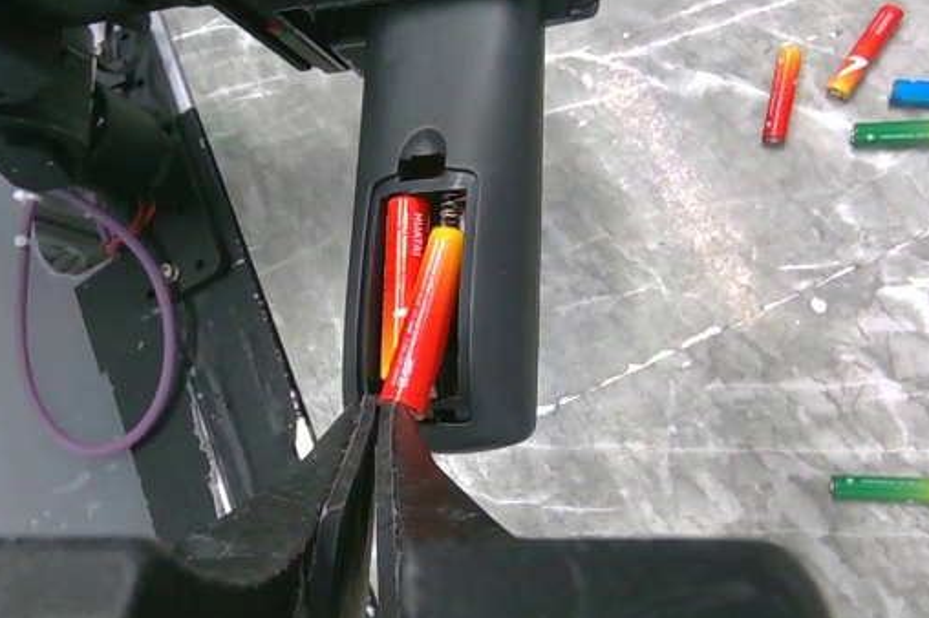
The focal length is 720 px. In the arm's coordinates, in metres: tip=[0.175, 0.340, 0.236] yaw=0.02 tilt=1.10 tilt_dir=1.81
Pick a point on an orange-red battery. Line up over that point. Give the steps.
Orange-red battery: pixel (419, 351)
Where the gripper would land: (572, 441)
Offset right in the image ≈ 0.007 m, after correcting for the viewing angle (in raw pixels, the point is left of the landing spot)
Offset up in the image ≈ 0.015 m
Image right, in the arm's axes = (cos(yaw), sin(yaw)) = (cos(0.02), sin(0.02)) = (1.000, 0.020)
Image up, in the arm's axes = (-sin(yaw), cos(yaw)) = (-0.020, 1.000)
Move = offset right · image right + offset up · image up = 0.007 · (1.000, 0.020) + 0.015 · (-0.020, 1.000) = (0.007, 0.015) m
New position = tip + move = (0.175, 0.340) + (0.007, 0.015) = (0.182, 0.355) m
Length of the move = √(0.007² + 0.015²) = 0.017 m
Lined up before the move (within 0.02 m)? 0.017 < 0.02, so yes
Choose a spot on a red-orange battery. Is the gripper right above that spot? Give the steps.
Red-orange battery: pixel (851, 72)
Where the gripper would land: (572, 441)
Offset right in the image ≈ 0.132 m
Offset up in the image ≈ 0.162 m
Image right, in the arm's axes = (cos(yaw), sin(yaw)) = (cos(0.02), sin(0.02)) = (1.000, 0.020)
Image up, in the arm's axes = (-sin(yaw), cos(yaw)) = (-0.020, 1.000)
Move = offset right · image right + offset up · image up = 0.132 · (1.000, 0.020) + 0.162 · (-0.020, 1.000) = (0.129, 0.165) m
New position = tip + move = (0.175, 0.340) + (0.129, 0.165) = (0.304, 0.505) m
Length of the move = √(0.129² + 0.165²) = 0.209 m
Lined up (within 0.02 m)? 0.209 ≥ 0.02, so no
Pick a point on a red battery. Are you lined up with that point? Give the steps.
Red battery: pixel (785, 77)
Where the gripper would land: (572, 441)
Offset right in the image ≈ 0.106 m
Offset up in the image ≈ 0.165 m
Image right, in the arm's axes = (cos(yaw), sin(yaw)) = (cos(0.02), sin(0.02)) = (1.000, 0.020)
Image up, in the arm's axes = (-sin(yaw), cos(yaw)) = (-0.020, 1.000)
Move = offset right · image right + offset up · image up = 0.106 · (1.000, 0.020) + 0.165 · (-0.020, 1.000) = (0.103, 0.167) m
New position = tip + move = (0.175, 0.340) + (0.103, 0.167) = (0.278, 0.507) m
Length of the move = √(0.103² + 0.167²) = 0.196 m
Lined up (within 0.02 m)? 0.196 ≥ 0.02, so no
